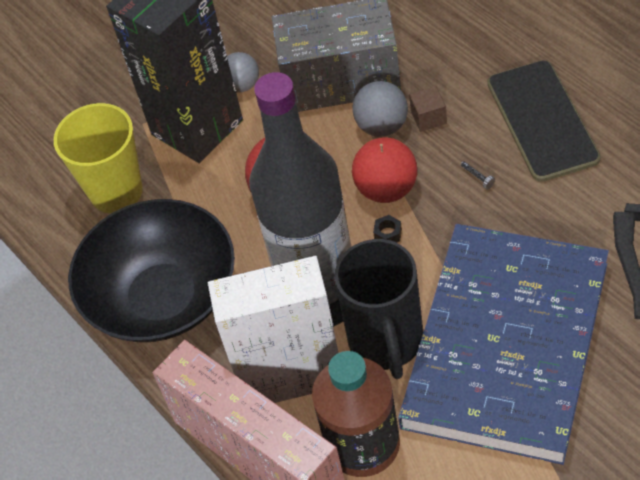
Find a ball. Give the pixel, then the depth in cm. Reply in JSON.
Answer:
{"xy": [380, 109], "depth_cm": 133.2}

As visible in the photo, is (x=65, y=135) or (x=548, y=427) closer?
(x=548, y=427)

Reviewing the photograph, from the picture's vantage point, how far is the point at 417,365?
3.902 feet

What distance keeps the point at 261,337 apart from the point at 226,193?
277 mm

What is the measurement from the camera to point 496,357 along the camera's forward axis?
3.886 feet

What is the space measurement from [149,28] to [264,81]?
0.795 ft

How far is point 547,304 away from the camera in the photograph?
1.210 meters

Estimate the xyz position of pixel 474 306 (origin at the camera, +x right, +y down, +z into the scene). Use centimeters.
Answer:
(14.2, 6.1, 121.8)

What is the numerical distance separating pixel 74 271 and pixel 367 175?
0.296 meters

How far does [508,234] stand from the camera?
1259mm

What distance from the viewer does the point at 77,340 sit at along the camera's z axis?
7.088 ft

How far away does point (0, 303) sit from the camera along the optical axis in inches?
87.46

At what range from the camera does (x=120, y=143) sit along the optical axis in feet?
4.443

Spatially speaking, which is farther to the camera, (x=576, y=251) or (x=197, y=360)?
(x=576, y=251)

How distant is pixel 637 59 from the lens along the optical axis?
1.395m

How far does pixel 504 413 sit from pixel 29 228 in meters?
0.530

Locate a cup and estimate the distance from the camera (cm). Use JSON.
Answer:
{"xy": [96, 143], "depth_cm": 135.5}

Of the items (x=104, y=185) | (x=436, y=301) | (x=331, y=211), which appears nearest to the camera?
(x=331, y=211)

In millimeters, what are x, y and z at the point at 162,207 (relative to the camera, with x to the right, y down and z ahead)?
(-155, -32, 1305)
